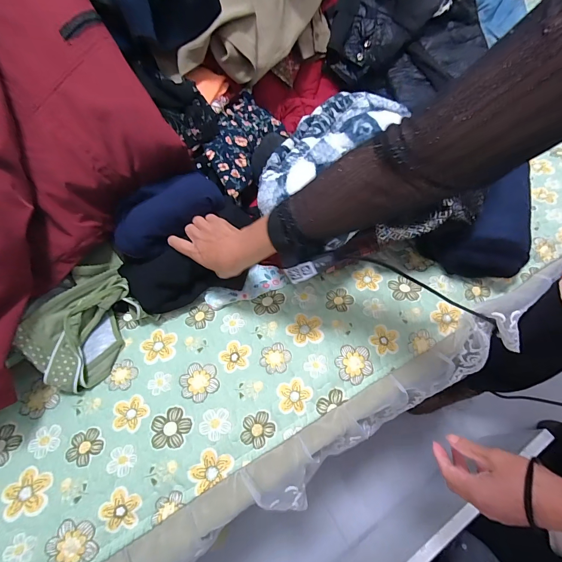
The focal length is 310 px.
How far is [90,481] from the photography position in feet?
1.286

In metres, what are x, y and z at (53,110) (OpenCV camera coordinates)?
(-0.316, -0.237, 0.436)

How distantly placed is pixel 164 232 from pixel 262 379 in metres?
0.266

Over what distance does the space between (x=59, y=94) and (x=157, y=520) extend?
0.574 m

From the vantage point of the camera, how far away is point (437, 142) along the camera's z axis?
0.208 metres

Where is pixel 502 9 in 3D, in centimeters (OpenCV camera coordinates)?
(56.9, -69.5, 80.4)

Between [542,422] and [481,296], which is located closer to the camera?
[481,296]

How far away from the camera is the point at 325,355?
1.526 feet

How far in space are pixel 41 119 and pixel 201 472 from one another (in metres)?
0.521

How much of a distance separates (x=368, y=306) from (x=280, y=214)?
24.1 cm

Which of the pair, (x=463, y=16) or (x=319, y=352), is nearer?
(x=319, y=352)

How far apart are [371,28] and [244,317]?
674 mm

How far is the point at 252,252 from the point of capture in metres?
0.391

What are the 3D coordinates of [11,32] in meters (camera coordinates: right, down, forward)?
(-0.351, -0.324, 0.409)

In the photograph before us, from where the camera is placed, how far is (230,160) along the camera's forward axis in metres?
0.552

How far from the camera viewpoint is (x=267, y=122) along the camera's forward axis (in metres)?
0.602

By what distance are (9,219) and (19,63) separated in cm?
21.1

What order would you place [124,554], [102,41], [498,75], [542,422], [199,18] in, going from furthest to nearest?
1. [542,422]
2. [199,18]
3. [102,41]
4. [124,554]
5. [498,75]

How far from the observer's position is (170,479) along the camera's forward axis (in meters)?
0.393

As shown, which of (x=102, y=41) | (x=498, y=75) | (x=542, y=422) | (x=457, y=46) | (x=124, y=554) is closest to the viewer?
(x=498, y=75)

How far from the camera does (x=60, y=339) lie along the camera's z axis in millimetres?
453

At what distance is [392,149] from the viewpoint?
24.0cm
